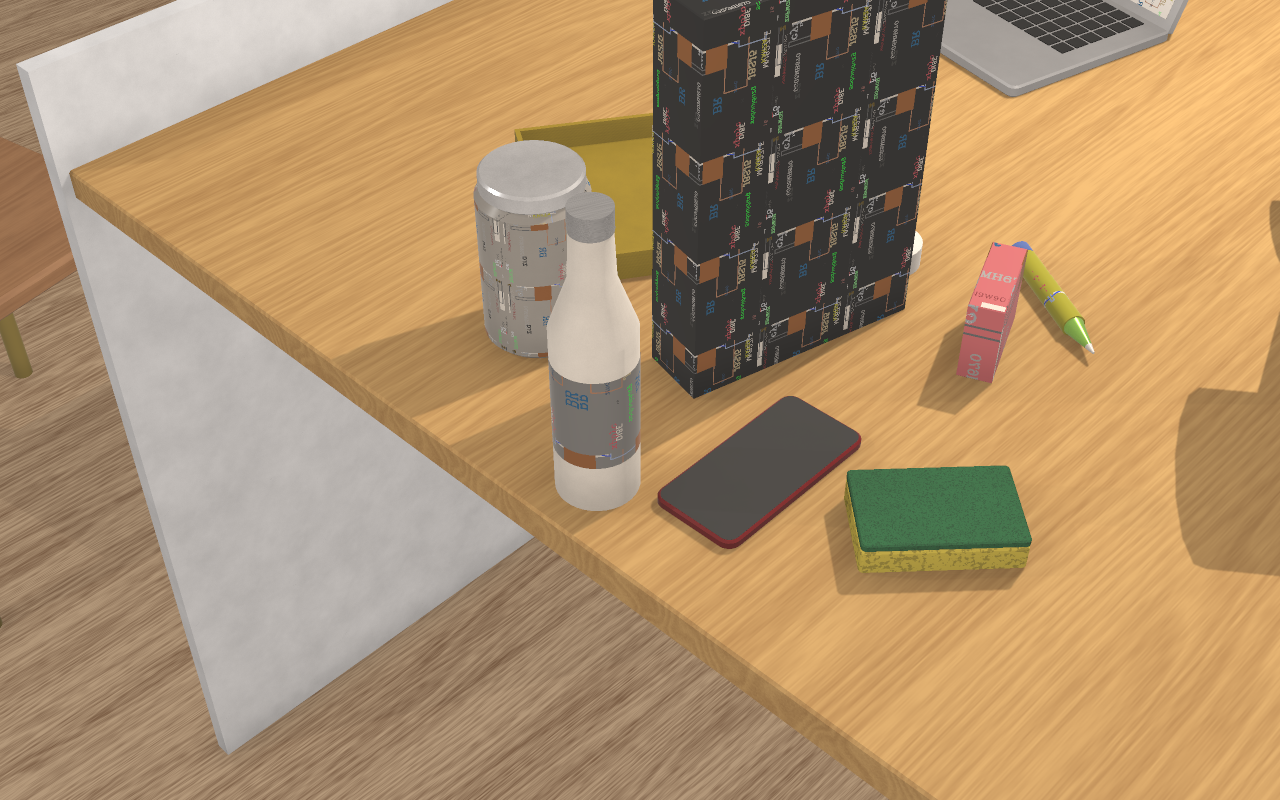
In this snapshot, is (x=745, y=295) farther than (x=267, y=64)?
No

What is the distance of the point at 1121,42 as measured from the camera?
153.9cm

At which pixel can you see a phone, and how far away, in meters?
(758, 471), 1.090 meters

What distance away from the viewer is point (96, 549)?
87.22 inches

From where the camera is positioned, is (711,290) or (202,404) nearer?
(711,290)

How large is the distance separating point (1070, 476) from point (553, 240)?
401 mm

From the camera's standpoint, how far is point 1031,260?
1.258 m

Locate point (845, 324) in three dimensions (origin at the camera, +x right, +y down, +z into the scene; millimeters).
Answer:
(159, -58, 1209)

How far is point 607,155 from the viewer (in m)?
1.404

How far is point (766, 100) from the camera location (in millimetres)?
1024

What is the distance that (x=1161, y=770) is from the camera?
35.96 inches

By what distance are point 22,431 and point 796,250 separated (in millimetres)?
1665

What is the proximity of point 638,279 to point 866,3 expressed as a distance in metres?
0.331

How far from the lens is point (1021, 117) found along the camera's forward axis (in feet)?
4.781

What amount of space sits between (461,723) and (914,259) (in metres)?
0.998

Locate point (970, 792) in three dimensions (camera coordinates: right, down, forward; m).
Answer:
(0.190, 0.226, 0.902)

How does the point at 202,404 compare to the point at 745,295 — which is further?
the point at 202,404

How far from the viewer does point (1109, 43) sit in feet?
5.045

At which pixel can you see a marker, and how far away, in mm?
(1054, 298), 1222 mm
